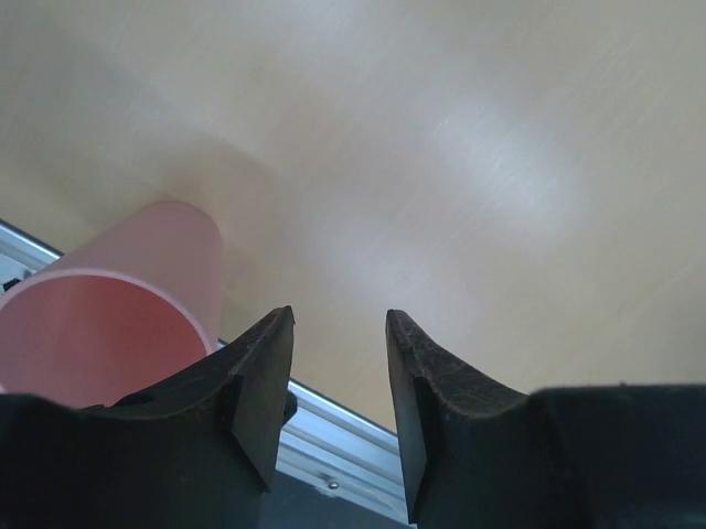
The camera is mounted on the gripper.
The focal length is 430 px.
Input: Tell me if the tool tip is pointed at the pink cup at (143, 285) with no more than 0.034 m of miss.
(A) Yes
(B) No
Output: (B) No
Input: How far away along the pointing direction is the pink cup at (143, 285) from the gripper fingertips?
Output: 0.015 m
